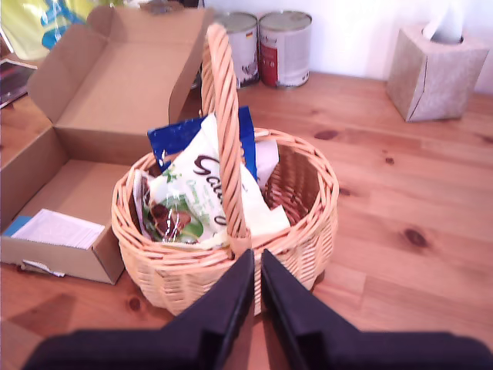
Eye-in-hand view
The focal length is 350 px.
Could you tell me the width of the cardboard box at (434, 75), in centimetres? 13.3 centimetres
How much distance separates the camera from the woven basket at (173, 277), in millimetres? 280 millimetres
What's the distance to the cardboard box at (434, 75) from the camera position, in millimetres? 533 millimetres
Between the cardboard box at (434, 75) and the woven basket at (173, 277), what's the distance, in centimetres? 48.8 centimetres
